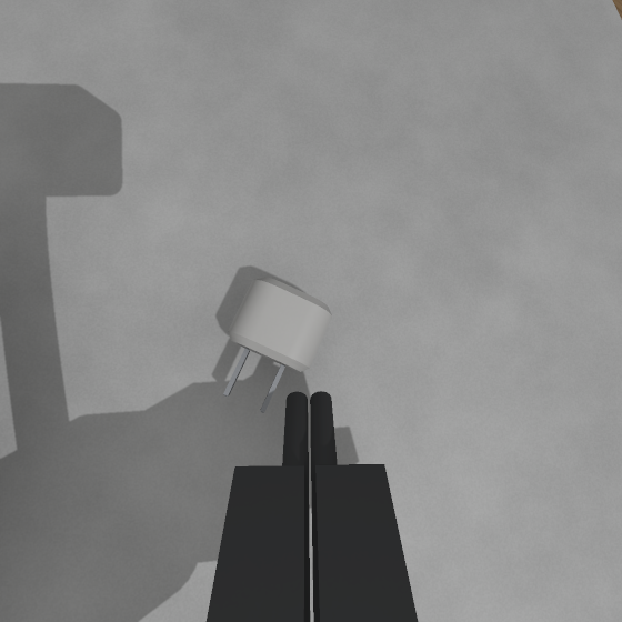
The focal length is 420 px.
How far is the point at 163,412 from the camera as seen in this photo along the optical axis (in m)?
0.14

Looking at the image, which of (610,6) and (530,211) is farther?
(610,6)

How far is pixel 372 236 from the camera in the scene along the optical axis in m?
0.16

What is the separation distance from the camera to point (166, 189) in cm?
15.2

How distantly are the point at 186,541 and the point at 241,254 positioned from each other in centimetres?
9.8

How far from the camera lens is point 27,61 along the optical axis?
0.505 ft

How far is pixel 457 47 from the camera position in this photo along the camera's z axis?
0.17 metres

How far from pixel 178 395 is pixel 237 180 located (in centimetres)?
8.1

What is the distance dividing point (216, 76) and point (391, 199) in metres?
0.08

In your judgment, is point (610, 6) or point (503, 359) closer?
point (503, 359)

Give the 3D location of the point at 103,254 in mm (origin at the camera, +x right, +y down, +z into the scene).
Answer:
(-73, -20, 146)

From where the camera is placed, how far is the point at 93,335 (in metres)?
0.14

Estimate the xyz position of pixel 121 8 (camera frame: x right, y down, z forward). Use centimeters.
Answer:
(-7.3, -11.7, 16.1)

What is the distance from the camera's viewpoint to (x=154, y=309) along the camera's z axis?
5.71 inches

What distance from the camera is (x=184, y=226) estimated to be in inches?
5.93

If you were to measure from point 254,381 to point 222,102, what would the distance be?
0.11 m
